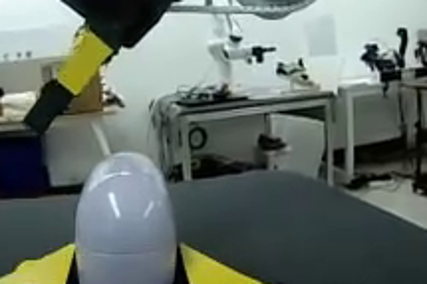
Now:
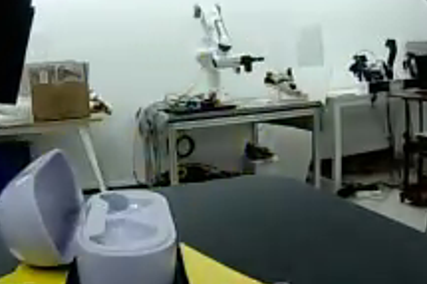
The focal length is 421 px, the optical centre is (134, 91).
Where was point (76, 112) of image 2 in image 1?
[89, 106]
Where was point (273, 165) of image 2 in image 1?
[285, 156]
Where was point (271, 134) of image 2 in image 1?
[283, 125]
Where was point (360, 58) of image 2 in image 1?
[372, 47]
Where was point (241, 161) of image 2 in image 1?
[254, 152]
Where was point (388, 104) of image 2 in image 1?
[400, 93]
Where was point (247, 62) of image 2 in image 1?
[258, 53]
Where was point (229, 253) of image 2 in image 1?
[231, 253]
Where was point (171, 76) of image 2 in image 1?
[183, 67]
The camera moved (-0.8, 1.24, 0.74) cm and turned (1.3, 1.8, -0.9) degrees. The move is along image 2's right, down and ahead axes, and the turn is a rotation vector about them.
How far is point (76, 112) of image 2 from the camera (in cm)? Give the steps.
In image 1: (89, 106)
Lens distortion: small
Without the rotation = (89, 106) rotated by (-1.3, -1.8, 0.9) degrees = (75, 115)
Parallax in y = 115 - 112 = 3 px, too small to triangulate
Depth by eye ≈ 252.2 cm
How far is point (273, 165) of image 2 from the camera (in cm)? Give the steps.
In image 1: (285, 156)
Lens distortion: too large to triangulate
Depth by eye ≈ 294.6 cm
